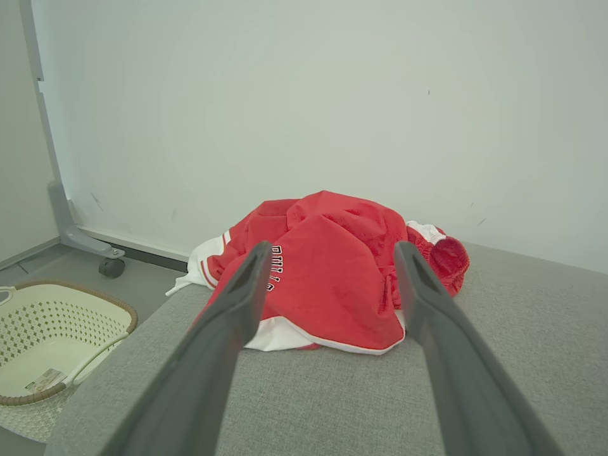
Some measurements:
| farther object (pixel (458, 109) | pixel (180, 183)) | pixel (180, 183) |
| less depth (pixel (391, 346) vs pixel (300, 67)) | pixel (391, 346) |
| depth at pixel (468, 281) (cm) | 39.9 |
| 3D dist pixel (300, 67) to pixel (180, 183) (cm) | 42.9 |
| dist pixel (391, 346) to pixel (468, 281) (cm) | 18.5 |
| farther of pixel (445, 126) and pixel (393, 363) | pixel (445, 126) |
